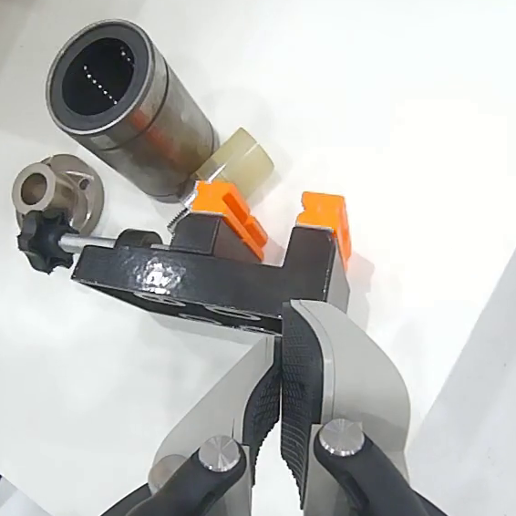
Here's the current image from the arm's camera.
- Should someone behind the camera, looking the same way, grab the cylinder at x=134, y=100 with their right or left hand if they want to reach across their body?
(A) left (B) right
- B
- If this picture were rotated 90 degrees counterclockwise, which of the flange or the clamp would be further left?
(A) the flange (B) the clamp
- A
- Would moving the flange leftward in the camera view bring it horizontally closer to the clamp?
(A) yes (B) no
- B
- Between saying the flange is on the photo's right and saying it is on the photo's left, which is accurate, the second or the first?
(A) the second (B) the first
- A
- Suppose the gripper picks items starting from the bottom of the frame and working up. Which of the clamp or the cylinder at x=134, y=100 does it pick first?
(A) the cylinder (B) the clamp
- B
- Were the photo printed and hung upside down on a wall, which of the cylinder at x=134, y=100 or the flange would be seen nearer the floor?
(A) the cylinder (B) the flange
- A
